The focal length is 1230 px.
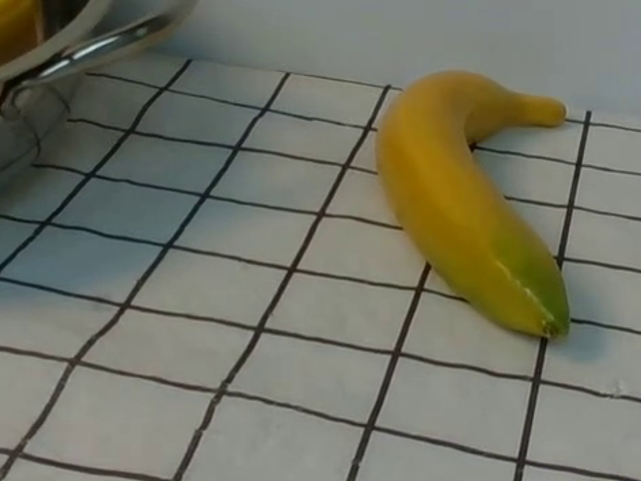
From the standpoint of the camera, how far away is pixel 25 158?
49.1 centimetres

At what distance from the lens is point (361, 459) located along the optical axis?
0.377 m

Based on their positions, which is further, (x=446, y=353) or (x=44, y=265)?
(x=44, y=265)

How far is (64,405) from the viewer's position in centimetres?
39.9

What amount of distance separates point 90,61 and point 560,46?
0.777 feet

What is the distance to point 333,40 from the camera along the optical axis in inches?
23.85

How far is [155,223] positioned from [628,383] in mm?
197

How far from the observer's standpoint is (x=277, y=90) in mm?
605

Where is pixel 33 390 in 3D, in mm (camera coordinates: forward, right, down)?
(406, -92, 48)

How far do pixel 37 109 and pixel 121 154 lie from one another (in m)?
0.084

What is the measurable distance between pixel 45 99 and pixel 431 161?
0.480 feet

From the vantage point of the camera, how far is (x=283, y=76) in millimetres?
618

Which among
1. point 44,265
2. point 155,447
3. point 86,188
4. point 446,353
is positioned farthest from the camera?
point 86,188

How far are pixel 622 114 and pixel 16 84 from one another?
29.7cm

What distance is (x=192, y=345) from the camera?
1.399 feet

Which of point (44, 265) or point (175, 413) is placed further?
point (44, 265)

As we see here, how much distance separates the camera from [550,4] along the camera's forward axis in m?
0.568

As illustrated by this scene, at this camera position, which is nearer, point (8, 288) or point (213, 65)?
point (8, 288)

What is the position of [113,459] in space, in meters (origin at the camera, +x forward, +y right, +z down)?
(0.377, -0.062, 0.066)

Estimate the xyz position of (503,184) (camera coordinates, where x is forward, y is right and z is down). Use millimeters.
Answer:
(534, 80, -25)

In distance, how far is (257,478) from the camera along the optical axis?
14.55 inches

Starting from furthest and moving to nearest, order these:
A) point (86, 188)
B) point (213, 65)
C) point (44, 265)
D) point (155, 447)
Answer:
point (213, 65) > point (86, 188) > point (44, 265) > point (155, 447)

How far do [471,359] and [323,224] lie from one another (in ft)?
0.339
